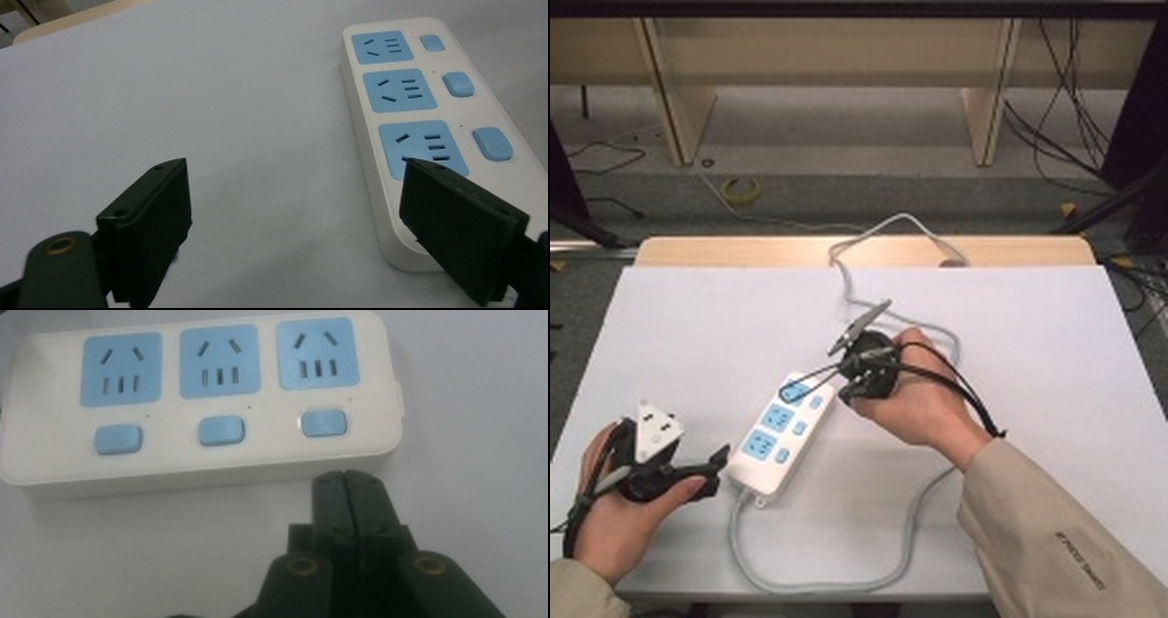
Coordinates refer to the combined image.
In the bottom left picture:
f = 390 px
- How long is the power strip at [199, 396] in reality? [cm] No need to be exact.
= 16
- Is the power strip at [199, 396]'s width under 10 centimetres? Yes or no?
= yes
